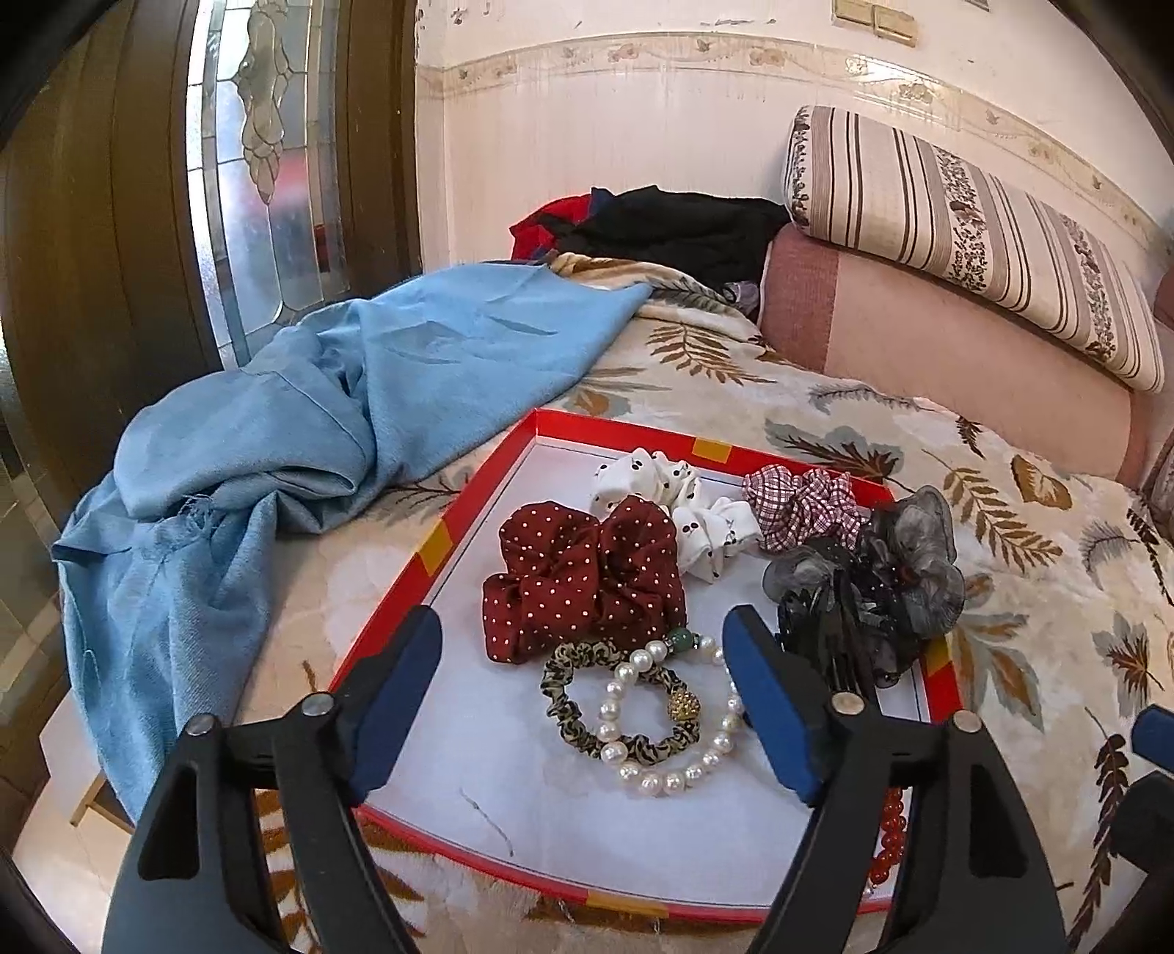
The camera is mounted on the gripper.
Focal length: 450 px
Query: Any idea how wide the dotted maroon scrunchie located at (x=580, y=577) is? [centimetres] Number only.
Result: 8.5
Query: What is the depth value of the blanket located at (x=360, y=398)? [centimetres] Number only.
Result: 32.0
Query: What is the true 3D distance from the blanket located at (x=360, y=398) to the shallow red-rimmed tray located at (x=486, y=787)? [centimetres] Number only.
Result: 29.3
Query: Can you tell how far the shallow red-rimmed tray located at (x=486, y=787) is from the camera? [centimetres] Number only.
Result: 14.1
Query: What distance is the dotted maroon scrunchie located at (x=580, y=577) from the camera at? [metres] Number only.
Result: 0.183
